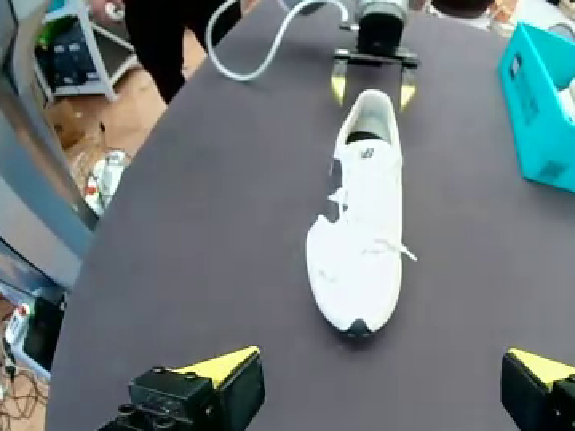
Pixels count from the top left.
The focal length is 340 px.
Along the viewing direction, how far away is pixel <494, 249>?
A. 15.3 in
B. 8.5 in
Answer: A.
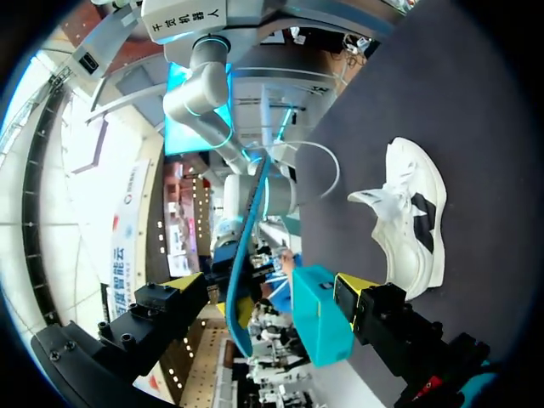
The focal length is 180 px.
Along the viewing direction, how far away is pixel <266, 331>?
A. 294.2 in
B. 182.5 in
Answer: B.
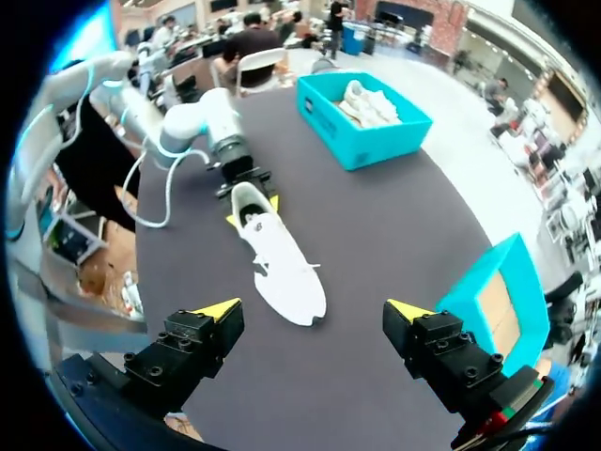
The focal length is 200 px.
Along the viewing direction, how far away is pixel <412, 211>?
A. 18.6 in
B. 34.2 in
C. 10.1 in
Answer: A.
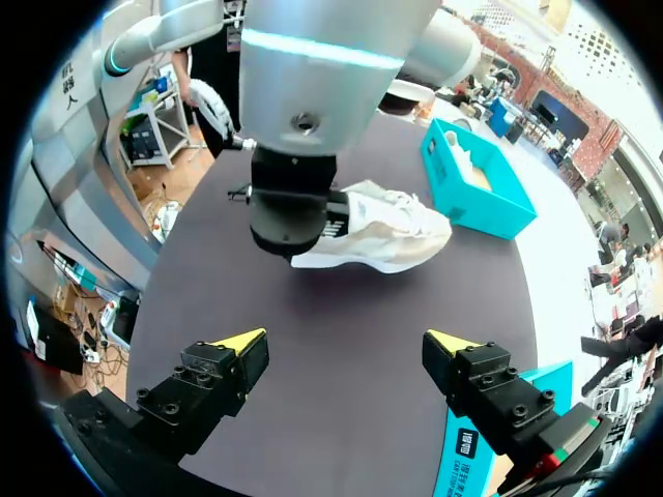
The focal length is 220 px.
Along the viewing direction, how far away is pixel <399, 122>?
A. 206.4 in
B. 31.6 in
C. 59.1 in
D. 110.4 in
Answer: B.
